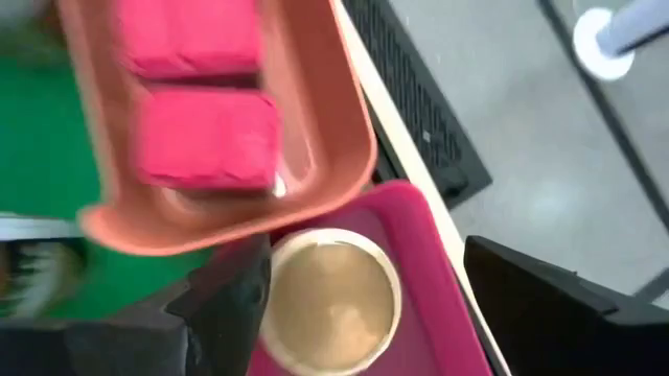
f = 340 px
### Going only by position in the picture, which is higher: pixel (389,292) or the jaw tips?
The jaw tips are higher in the picture.

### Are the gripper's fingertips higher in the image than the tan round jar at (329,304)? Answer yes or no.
Yes.

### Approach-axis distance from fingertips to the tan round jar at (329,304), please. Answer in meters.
Around 0.011m forward.

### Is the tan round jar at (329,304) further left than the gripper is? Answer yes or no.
yes

